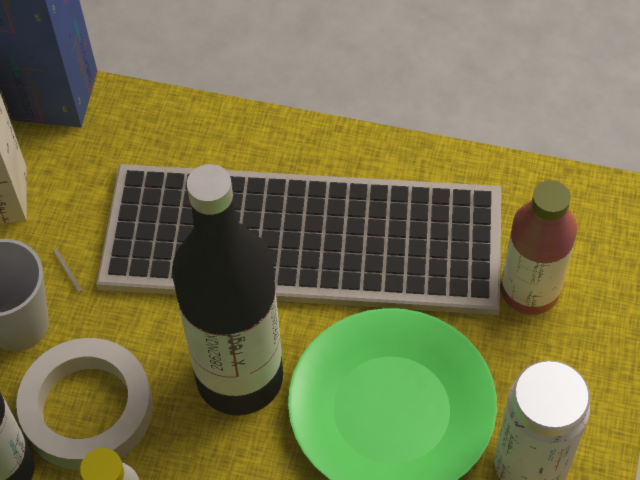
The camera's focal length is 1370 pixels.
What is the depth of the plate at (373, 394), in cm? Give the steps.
Actual size ≈ 17.3 cm
Opposite edges: (289, 394), (495, 394)
Size in pixels = 495 - 289 = 206 px
Depth = focal length * actual size / size in pixels = 1370 * 17.3 / 206 = 115.1 cm
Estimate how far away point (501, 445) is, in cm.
108.5
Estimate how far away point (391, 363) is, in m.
1.182
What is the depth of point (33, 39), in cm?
121.4
